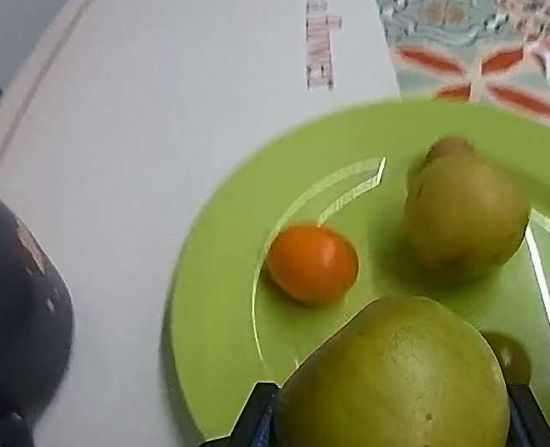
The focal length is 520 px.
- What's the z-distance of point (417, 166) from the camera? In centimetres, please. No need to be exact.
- 24 cm
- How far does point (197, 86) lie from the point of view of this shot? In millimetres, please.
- 327 mm
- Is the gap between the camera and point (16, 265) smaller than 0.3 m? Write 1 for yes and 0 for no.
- 1
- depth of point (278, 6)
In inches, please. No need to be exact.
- 15 in
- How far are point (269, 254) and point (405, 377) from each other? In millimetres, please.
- 120 mm
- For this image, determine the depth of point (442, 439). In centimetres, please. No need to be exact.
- 8 cm
